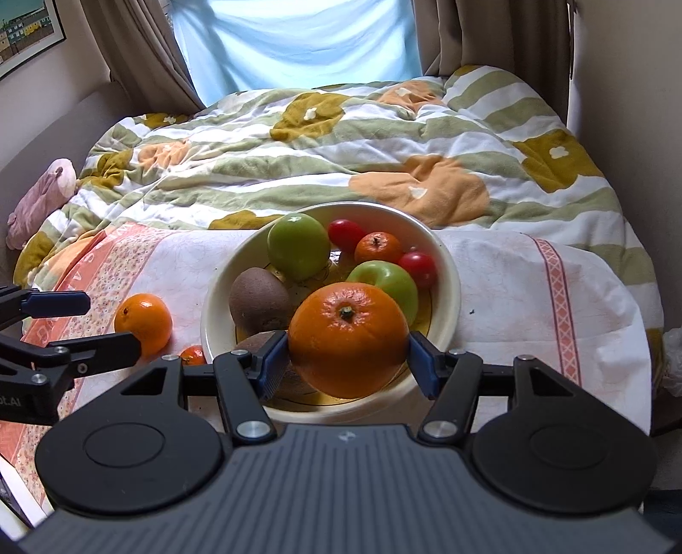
how far is point (148, 352) from point (409, 146) in real life Answer: 65.9 cm
Say the depth of point (232, 96). Answer: 117.9 cm
I need to know which is nearer the camera, point (148, 352) or point (417, 24). Answer: Point (148, 352)
What distance separates point (556, 220) from the camera? Answer: 47.2 cm
